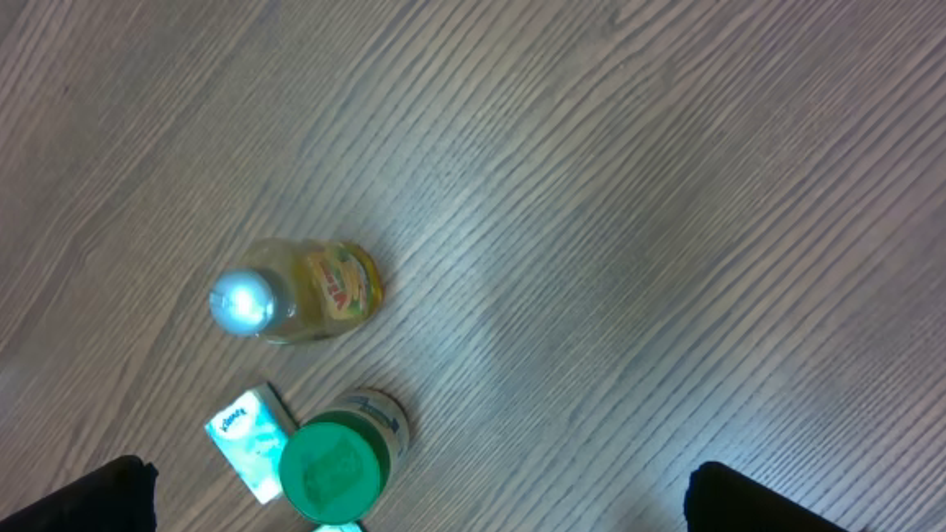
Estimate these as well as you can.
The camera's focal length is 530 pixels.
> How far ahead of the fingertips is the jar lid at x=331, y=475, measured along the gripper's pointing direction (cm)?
Still 17.7cm.
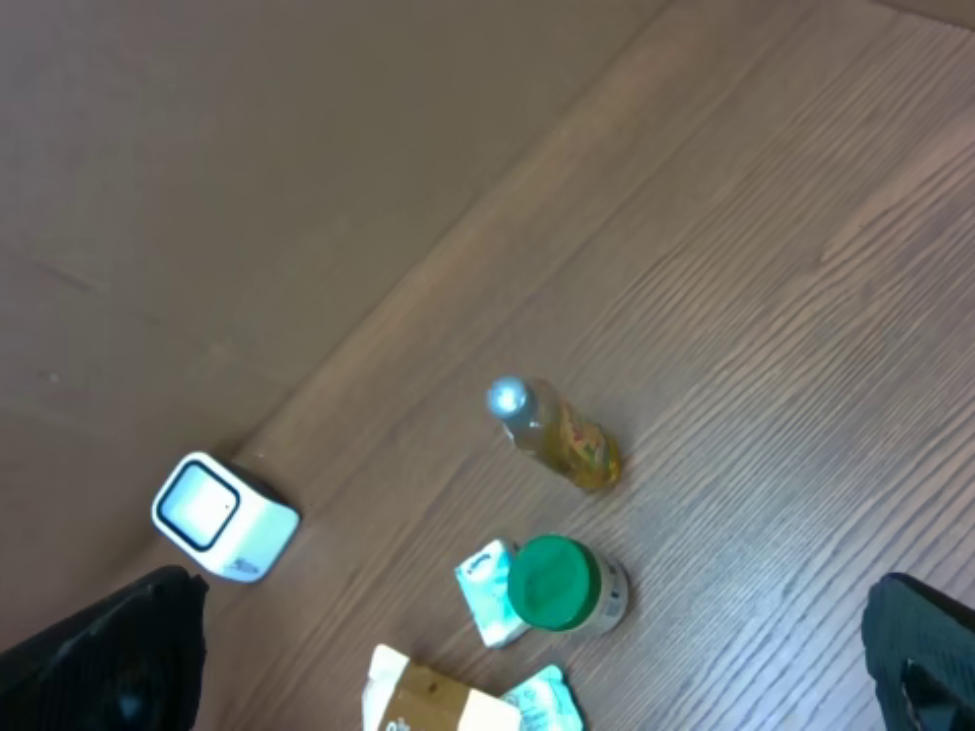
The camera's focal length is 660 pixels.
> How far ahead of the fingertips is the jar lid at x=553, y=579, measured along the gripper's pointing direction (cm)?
Still 29.2cm.
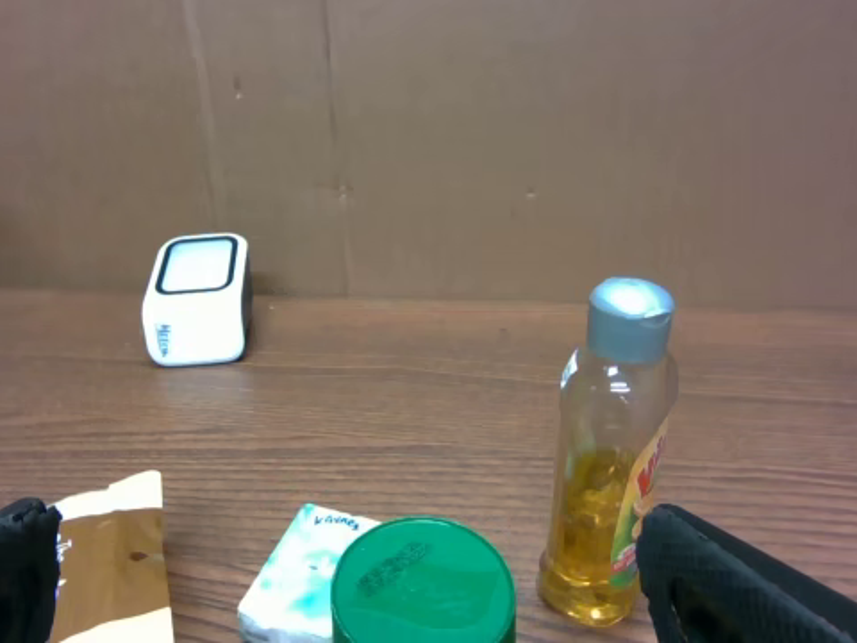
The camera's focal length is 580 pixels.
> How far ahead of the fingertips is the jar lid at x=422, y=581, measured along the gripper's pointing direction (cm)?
Still 7.8cm.
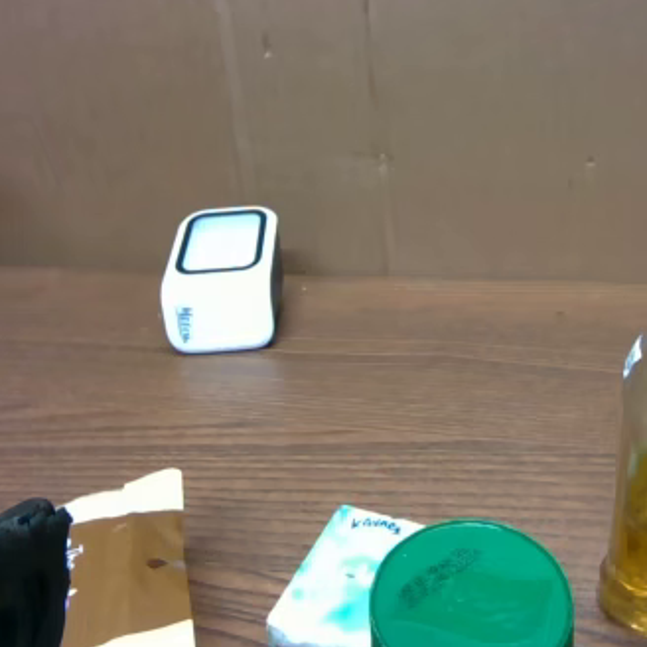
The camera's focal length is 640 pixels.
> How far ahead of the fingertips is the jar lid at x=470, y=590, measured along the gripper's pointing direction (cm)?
Still 7.8cm.
